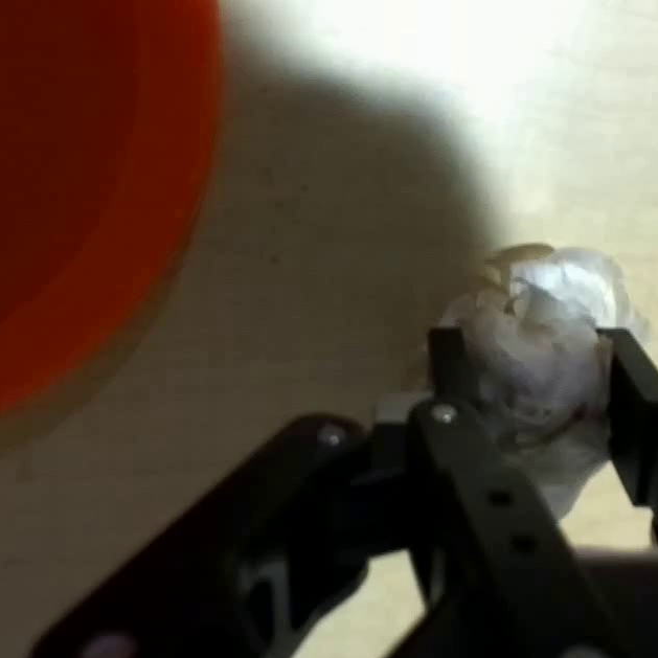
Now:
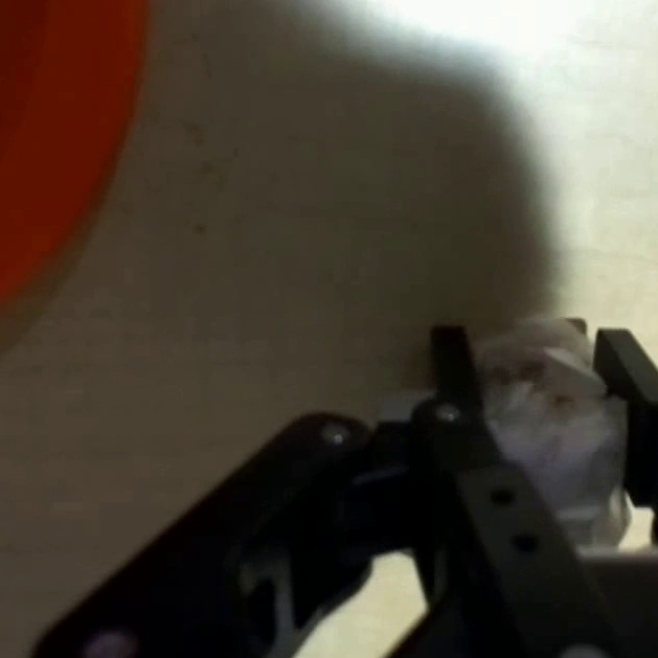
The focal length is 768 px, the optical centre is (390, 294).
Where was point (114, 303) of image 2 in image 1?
[201, 332]
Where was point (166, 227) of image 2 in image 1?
[244, 261]
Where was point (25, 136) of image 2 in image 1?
[121, 190]
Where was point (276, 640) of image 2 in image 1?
on the gripper
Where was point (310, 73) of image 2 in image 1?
[366, 115]
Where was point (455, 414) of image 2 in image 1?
on the gripper
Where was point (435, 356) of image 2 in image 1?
on the gripper
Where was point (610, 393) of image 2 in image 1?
on the gripper
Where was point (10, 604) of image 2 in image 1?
hidden
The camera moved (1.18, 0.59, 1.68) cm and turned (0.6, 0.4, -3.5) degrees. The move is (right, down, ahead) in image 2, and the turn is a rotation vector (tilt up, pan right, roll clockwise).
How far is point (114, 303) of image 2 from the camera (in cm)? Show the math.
In image 1: (201, 332)
Lens distortion: small
Without the rotation = (201, 332) rotated by (-0.6, -0.4, 3.5) degrees = (193, 328)
Shift in x = 193 - 114 = 79 px
Pixels from centre = 193 - 390 = -197 px
Depth = (focal length * move right - pixels from centre * move ahead) / shift = (768 * 1.18 - (-197) * 1.68) / 79 = (906.24 - (-330.96)) / 79 = 1237.2 / 79 = 15.7 cm
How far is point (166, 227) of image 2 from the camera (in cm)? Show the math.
In image 1: (244, 261)
Lens distortion: small
Without the rotation = (244, 261) rotated by (-0.6, -0.4, 3.5) degrees = (241, 260)
Shift in x = 241 - 166 = 75 px
Pixels from centre = 241 - 390 = -149 px
Depth = (focal length * move right - pixels from centre * move ahead) / shift = (768 * 1.18 - (-149) * 1.68) / 75 = (906.24 - (-250.32)) / 75 = 1156.56 / 75 = 15.4 cm
